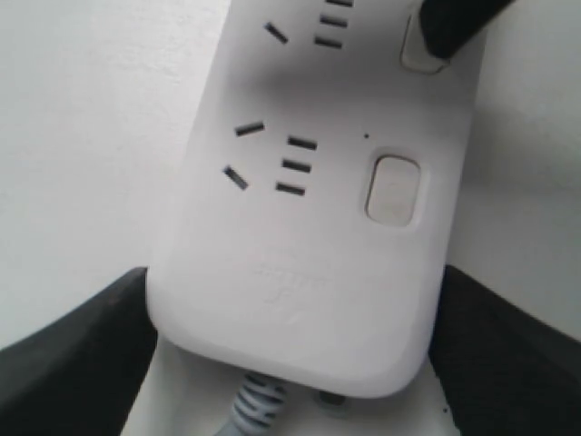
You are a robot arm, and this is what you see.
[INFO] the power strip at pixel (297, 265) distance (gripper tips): 2.0 cm.
